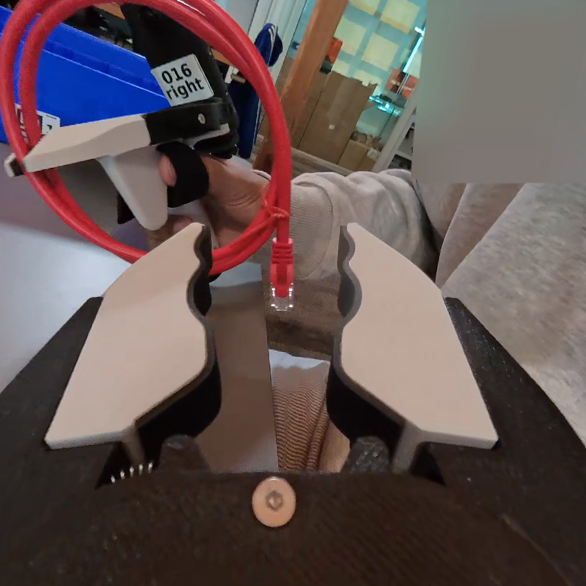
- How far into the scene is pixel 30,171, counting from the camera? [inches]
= 5.7
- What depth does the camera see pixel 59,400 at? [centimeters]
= 6.9
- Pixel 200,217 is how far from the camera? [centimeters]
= 24.9
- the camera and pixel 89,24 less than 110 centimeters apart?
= No.
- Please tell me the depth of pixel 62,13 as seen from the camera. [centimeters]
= 12.3
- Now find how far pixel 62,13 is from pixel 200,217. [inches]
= 5.4
